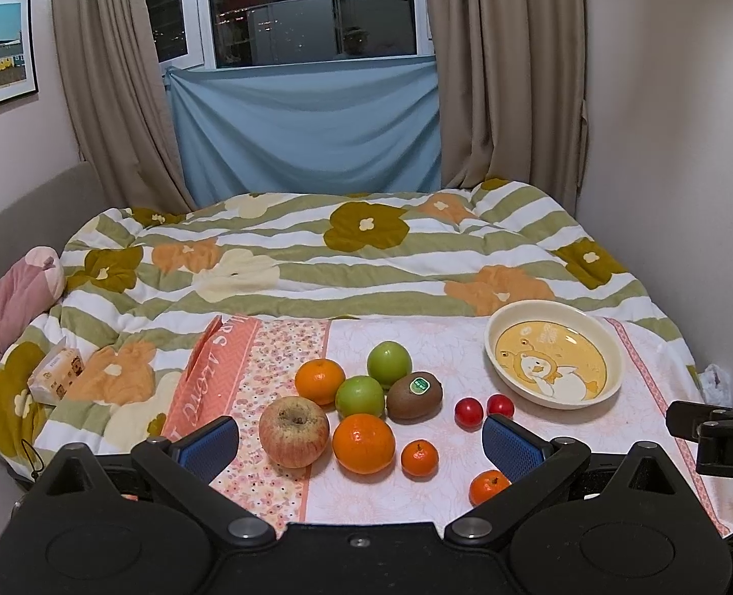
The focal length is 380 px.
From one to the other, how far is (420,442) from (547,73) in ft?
4.861

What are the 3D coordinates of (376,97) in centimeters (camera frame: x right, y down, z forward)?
(4.3, -84.1, 143.2)

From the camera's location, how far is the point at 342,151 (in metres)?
1.554

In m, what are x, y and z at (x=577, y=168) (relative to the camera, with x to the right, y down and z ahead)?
(0.894, -0.569, 1.373)

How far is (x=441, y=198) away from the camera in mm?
1329

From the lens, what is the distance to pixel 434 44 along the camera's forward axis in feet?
3.877

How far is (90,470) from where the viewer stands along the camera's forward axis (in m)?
0.068

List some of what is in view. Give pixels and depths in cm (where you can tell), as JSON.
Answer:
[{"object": "pink pillow", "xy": [11, 305]}, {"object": "wall", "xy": [672, 158]}, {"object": "small packet", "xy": [55, 371], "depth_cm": 61.1}, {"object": "apple", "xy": [293, 431], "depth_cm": 32.6}, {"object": "cream bowl", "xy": [507, 364]}, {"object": "striped flowered quilt", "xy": [316, 255], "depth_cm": 106.5}]

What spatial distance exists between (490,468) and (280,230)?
1.019m

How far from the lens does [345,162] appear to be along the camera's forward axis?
1577mm

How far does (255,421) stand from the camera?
0.406 meters

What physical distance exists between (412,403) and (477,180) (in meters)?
1.216

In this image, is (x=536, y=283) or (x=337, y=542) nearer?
(x=337, y=542)

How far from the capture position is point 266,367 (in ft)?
1.573

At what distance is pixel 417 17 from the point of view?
4.056ft

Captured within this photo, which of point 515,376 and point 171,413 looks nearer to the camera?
point 171,413

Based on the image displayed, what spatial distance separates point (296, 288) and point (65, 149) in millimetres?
1291

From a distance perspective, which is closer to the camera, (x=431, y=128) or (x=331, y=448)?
(x=331, y=448)
